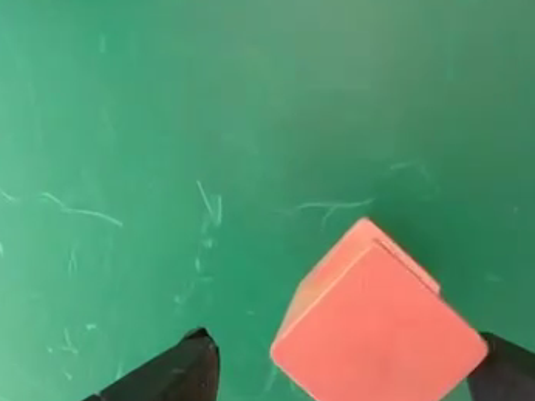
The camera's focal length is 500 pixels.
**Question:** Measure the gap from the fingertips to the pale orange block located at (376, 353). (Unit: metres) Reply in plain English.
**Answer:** The pale orange block located at (376, 353) is 0.014 metres away.

